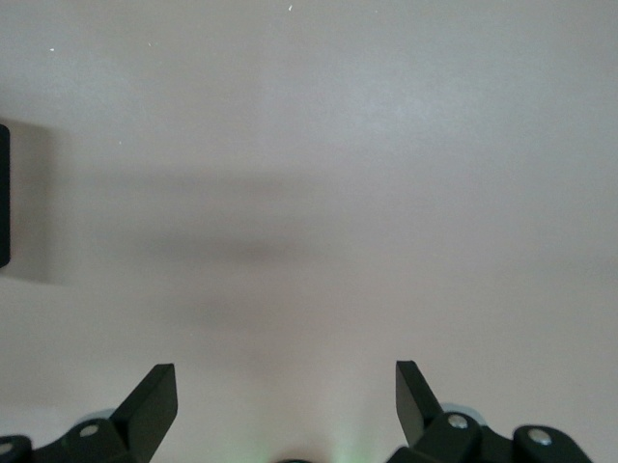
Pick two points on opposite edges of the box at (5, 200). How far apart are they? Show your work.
Real size ≈ 21.8 cm
Opposite edges: (5, 125), (5, 265)
Size in the image = 265 - 125 = 140 px
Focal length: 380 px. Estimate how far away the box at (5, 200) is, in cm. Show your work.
Distance from the camera = focal length * real size / size in the image = 380 * 21.8 / 140 = 59.2 cm
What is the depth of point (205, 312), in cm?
61.6
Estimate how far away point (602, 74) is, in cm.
50.5
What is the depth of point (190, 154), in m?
0.554
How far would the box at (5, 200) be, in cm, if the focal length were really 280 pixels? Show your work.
Distance from the camera = focal length * real size / size in the image = 280 * 21.8 / 140 = 43.6 cm
